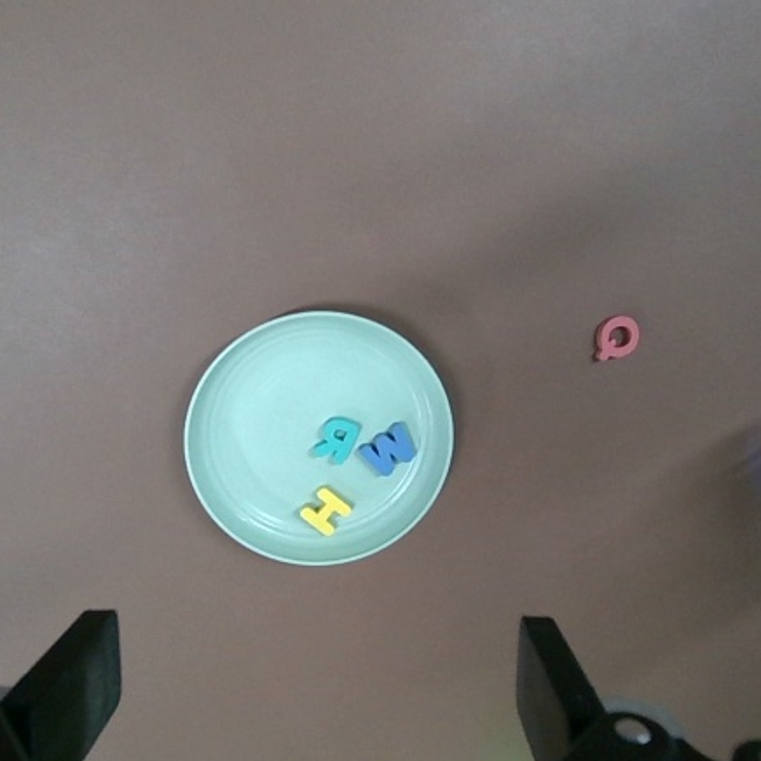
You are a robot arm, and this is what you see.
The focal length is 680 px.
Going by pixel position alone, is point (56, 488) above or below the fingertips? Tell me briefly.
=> Point (56, 488) appears above the fingertips in the camera image.
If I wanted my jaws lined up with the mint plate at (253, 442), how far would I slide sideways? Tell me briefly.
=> Close to 74 mm left.
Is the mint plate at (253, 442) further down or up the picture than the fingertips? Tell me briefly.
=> In the picture, the mint plate at (253, 442) appears further up.
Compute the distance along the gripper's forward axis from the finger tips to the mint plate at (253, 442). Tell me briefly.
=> Approximately 356 mm.
